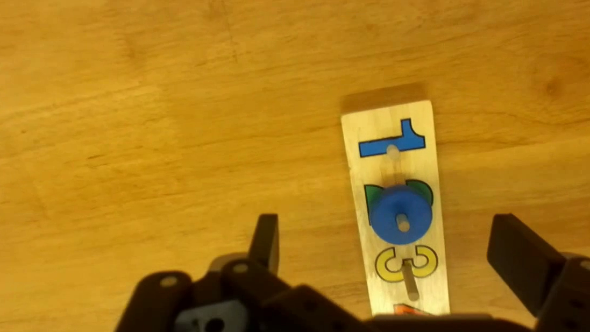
Hey, quick question: would the round blue disc be too wide for the gripper if the fingers open to 0.02 metres? Yes or no?
Yes.

Along the camera's axes, how far is it from the wooden board at (x=381, y=170) to the round blue disc at (x=402, y=200) in each of left/right, up/down and forward/back?
Right by 0.012 metres, down by 0.019 metres, back by 0.005 metres.

